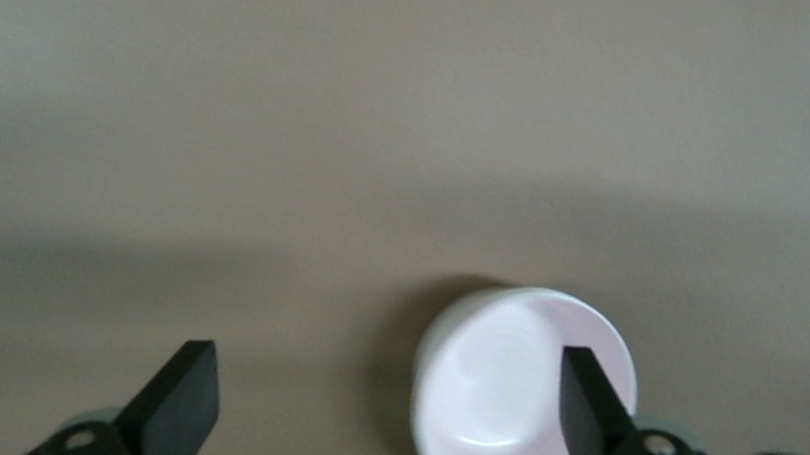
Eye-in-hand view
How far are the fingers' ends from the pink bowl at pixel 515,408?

~18.4 centimeters

